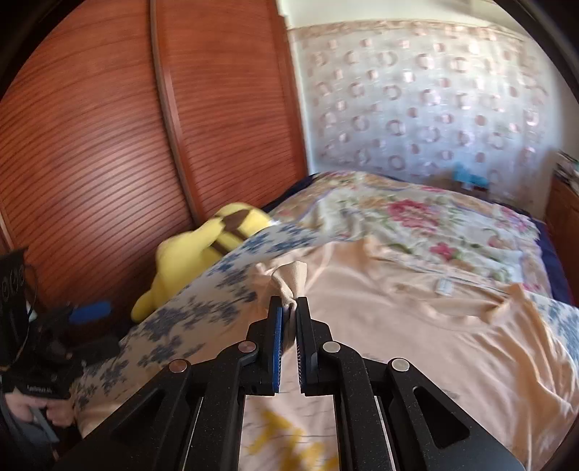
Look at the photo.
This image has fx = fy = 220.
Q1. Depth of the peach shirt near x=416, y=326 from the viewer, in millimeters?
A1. 169

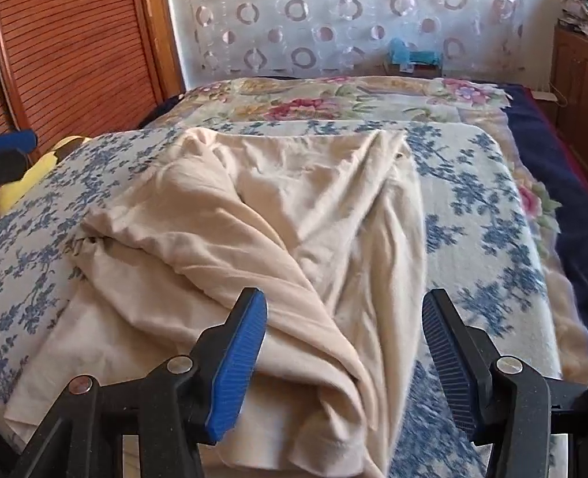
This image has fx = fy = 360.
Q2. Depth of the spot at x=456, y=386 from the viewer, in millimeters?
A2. 76

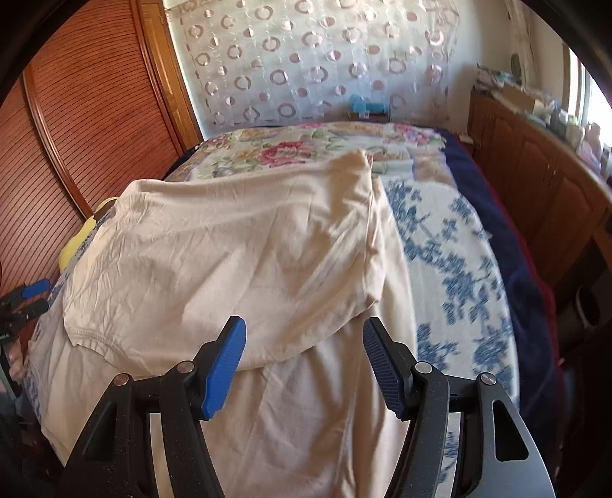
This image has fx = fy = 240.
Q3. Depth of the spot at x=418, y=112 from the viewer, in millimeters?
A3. 1458

